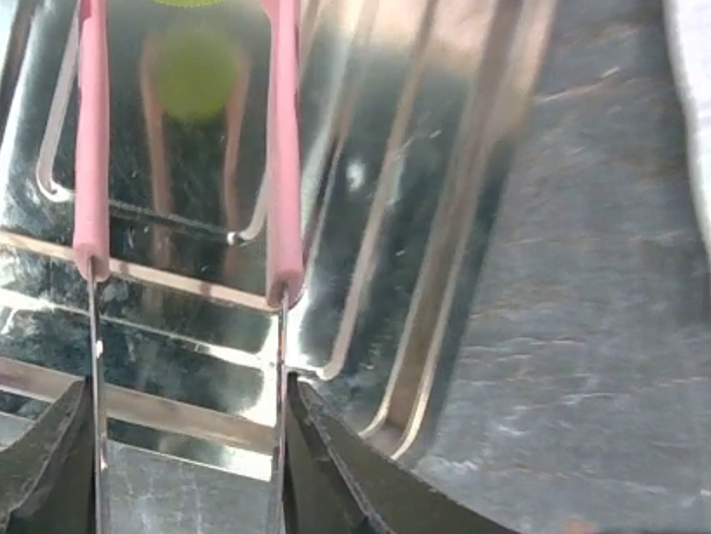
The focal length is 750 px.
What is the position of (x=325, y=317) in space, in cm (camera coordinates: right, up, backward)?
(-1.2, -2.0, -29.8)

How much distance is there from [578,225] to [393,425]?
0.350ft

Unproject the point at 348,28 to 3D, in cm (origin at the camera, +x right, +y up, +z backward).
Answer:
(-0.4, 9.1, -29.9)

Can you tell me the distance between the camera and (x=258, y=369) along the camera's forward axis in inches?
11.51

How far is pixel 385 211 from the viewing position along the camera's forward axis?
0.992ft

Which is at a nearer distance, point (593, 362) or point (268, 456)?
point (268, 456)

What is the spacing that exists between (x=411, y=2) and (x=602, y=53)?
0.254ft

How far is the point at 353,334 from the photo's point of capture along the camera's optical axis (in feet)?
0.985

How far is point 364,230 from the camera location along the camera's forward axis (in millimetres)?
301

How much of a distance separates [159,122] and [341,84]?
0.072m

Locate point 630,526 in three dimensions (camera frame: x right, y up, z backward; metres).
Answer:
(0.108, -0.105, -0.324)

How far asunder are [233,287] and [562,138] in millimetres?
141

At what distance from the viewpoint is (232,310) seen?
290 millimetres

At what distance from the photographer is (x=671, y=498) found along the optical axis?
32.7cm

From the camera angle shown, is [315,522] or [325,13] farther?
[325,13]

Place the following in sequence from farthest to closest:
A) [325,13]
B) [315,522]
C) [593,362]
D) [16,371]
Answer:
[593,362] > [325,13] > [16,371] > [315,522]

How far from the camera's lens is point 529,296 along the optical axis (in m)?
0.315

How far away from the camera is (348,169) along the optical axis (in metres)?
0.299

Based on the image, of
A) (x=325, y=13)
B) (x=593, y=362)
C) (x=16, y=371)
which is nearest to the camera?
(x=16, y=371)

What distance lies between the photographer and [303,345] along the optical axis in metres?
0.296

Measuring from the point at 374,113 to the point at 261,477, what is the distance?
147 mm

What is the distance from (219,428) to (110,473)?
1.88 inches

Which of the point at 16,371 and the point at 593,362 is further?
the point at 593,362
